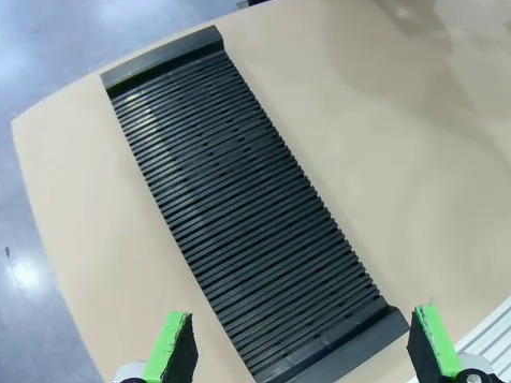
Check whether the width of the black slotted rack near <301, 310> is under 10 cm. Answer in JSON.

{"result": false}

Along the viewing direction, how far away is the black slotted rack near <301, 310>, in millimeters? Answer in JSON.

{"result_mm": 430}

